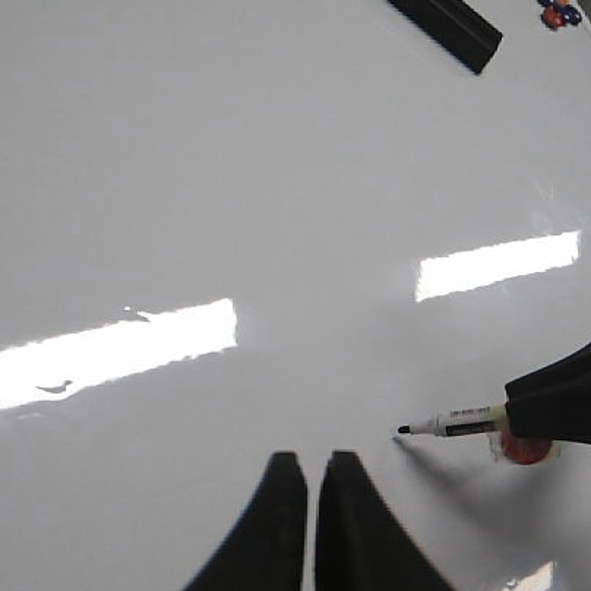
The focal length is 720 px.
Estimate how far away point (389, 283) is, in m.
0.513
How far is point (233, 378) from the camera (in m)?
0.407
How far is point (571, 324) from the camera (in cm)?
59.5
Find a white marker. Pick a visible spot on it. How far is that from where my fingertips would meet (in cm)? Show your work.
Where the fingertips would meet: pixel (314, 503), depth ~ 11.6 cm
White marker: pixel (489, 419), depth ~ 42.2 cm
Ahead = object depth - fingertip depth = 42.2 - 11.6 = 30.6 cm
Right of the fingertips ~ 10.1 cm
Down from the fingertips ~ 3.7 cm
Straight-line distance = sqrt(ahead**2 + right**2 + down**2) = sqrt(30.6**2 + 10.1**2 + 3.7**2) = 32.4 cm
